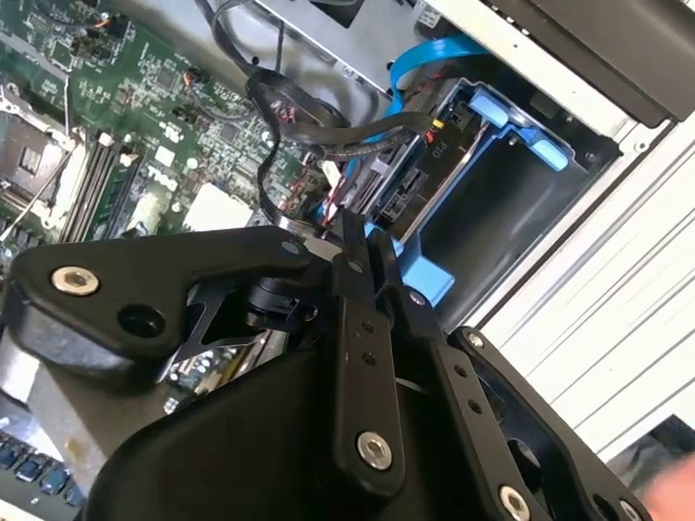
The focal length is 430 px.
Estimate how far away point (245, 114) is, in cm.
32.4
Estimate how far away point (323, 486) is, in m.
0.063
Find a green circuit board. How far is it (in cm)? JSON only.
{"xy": [128, 97], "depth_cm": 32.9}
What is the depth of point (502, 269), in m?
0.207
